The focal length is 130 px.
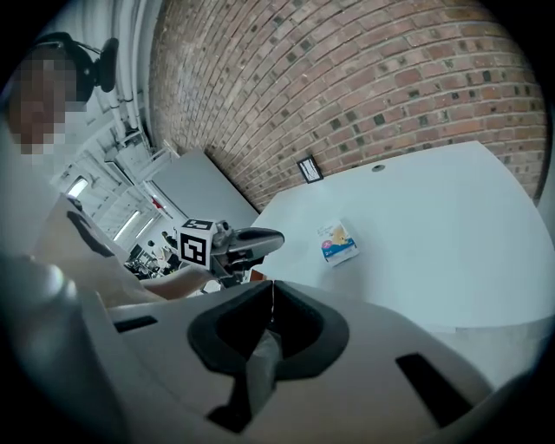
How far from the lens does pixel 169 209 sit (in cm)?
88.3

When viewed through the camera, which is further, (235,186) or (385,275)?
(235,186)

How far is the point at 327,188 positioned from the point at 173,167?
1138mm

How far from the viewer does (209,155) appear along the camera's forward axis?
3.749 feet

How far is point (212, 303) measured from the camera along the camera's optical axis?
66mm

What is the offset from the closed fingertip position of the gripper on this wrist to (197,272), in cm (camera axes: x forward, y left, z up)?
(14.1, 16.4, -6.3)

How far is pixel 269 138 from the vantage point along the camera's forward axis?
28.40 inches

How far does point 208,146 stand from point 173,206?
0.624 metres

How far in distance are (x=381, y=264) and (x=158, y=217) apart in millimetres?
6461

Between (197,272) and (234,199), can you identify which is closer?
(197,272)

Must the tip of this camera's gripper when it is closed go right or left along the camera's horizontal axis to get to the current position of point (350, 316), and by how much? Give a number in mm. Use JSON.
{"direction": "right", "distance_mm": 45}

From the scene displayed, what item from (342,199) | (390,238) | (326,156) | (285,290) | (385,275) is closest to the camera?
(285,290)

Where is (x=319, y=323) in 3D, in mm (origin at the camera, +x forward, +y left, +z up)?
(57, -22, -54)

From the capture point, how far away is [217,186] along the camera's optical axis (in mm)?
1102

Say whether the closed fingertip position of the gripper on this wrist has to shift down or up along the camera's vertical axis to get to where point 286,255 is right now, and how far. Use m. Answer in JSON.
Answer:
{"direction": "down", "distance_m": 0.079}

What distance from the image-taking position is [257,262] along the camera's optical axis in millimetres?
302

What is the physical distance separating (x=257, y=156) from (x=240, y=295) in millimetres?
945

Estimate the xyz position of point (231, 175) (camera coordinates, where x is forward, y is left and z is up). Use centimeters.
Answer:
(121.9, 44.7, 42.8)

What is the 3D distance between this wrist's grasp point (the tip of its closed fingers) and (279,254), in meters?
0.402

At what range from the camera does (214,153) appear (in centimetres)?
107.4

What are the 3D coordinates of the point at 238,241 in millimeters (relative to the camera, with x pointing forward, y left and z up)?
(244, 72, -43)

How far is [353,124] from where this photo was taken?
0.453 meters

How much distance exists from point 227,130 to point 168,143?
108.8 cm

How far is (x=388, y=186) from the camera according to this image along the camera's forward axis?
14.44 inches

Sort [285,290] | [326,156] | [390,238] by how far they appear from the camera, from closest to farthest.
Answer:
[285,290] → [390,238] → [326,156]

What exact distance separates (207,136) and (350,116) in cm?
107.8

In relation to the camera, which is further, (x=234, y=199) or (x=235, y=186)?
(x=235, y=186)
